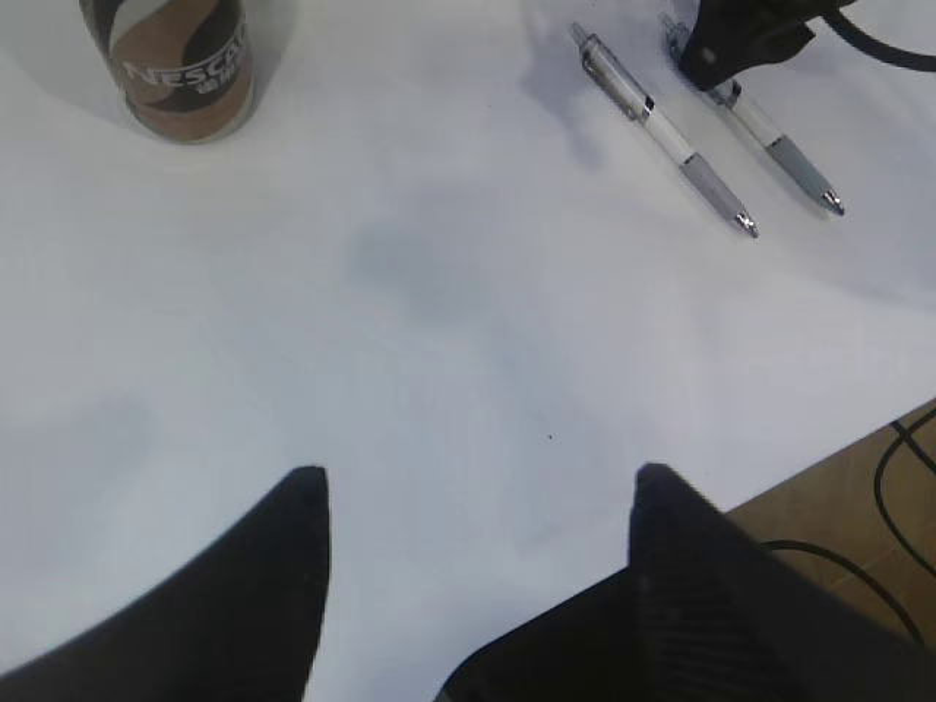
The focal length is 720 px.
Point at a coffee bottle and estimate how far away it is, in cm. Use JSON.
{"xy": [182, 66], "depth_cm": 27.2}
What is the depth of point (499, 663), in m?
0.317
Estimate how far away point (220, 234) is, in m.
0.329
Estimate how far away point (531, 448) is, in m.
0.340
